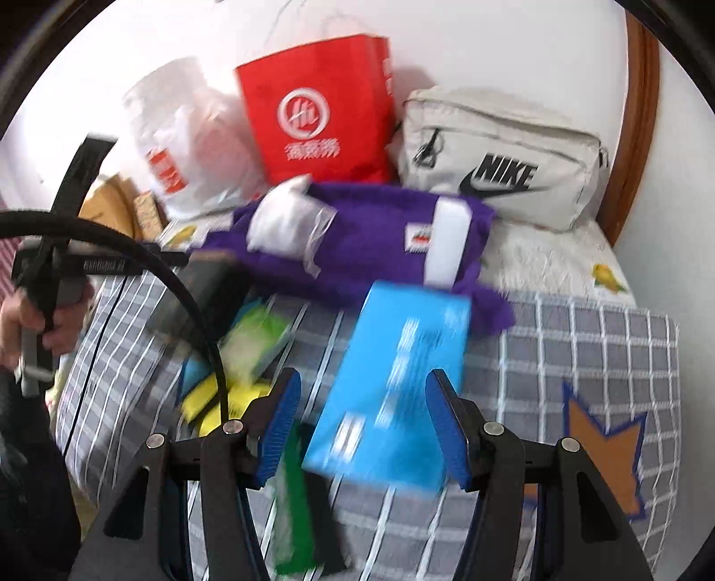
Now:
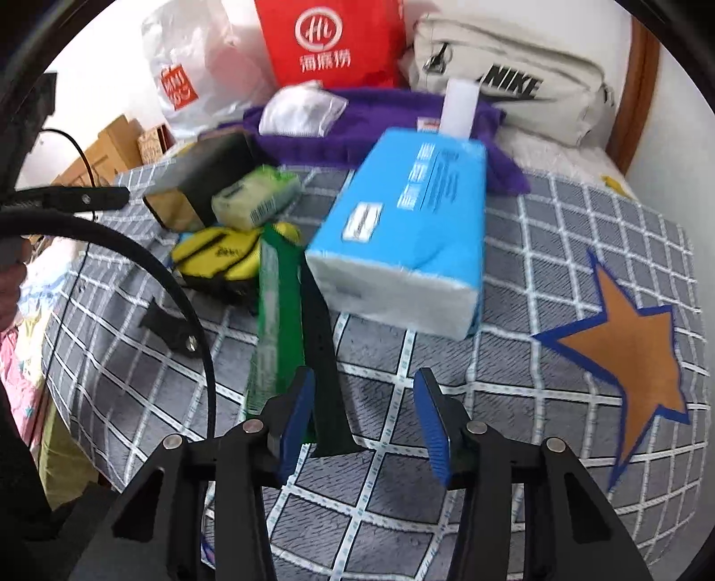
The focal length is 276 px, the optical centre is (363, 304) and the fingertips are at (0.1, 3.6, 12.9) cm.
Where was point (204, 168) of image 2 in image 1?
[199, 306]
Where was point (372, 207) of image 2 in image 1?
[356, 420]
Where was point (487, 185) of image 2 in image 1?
[471, 330]
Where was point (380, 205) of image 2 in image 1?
[363, 418]
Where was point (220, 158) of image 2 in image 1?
[213, 292]
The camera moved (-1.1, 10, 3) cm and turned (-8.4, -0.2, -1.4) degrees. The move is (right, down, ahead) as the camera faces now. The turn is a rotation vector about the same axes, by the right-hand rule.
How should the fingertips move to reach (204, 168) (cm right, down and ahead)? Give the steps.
In image 1: (199, 306)
Lens distortion: too large to triangulate
Depth by eye ≈ 21.1 cm
Right of the camera ≈ -15.4 cm
Down from the camera ≈ -13.2 cm
Offset = (right, down, depth) - fingertips = (-15.4, -13.2, 21.1) - (0.1, 3.6, 12.9) = (-15.5, -16.8, 8.2) cm
Between the fingers? no
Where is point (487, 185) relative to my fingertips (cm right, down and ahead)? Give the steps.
In image 1: (471, 330)
Lens distortion: too large to triangulate
Depth by eye ≈ 21.9 cm
Right of the camera ≈ 11.4 cm
Down from the camera ≈ -11.0 cm
Offset = (right, down, depth) - fingertips = (11.4, -11.0, 21.9) - (0.1, 3.6, 12.9) = (11.3, -14.6, 9.0) cm
Between the fingers? no
